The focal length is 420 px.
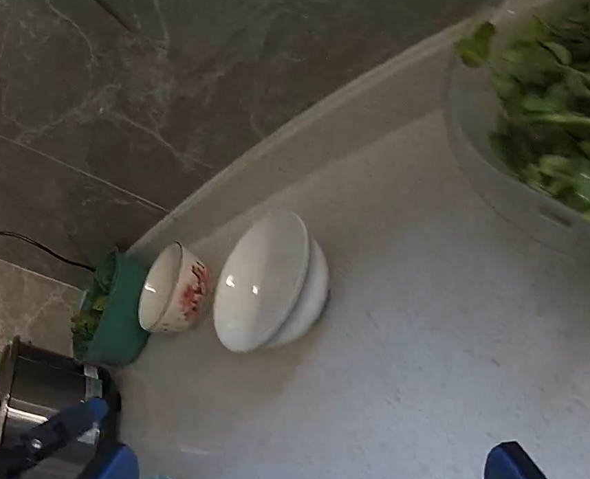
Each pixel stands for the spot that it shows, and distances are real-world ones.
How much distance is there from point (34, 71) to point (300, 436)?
0.415 metres

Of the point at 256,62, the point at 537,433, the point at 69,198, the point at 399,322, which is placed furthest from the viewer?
the point at 69,198

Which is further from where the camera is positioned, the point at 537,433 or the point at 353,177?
the point at 353,177

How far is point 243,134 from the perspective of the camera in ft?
1.415

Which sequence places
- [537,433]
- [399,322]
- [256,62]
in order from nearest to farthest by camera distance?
[537,433] → [399,322] → [256,62]

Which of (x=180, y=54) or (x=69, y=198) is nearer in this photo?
(x=180, y=54)

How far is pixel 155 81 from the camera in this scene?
0.375 metres

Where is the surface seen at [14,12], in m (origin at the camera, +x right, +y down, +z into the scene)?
(-0.247, -0.218, 0.276)

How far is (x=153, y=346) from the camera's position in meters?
0.544

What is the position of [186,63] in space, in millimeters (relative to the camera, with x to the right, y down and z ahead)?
(-100, -168, 363)

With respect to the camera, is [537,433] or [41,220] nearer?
[537,433]

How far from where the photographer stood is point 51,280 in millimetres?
760

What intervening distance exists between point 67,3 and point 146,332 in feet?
1.478

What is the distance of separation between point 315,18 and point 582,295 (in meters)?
0.297

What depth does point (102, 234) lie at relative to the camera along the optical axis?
60.4 centimetres

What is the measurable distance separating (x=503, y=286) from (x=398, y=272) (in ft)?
0.268

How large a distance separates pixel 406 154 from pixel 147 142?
0.278 m

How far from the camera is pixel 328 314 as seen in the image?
0.321 metres

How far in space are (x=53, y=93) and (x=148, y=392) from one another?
0.383m

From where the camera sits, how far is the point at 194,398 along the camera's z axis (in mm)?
410

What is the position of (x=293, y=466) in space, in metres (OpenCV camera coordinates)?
(-0.002, 0.163, 0.272)

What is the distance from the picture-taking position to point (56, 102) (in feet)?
1.249

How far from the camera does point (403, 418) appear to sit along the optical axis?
0.751 ft
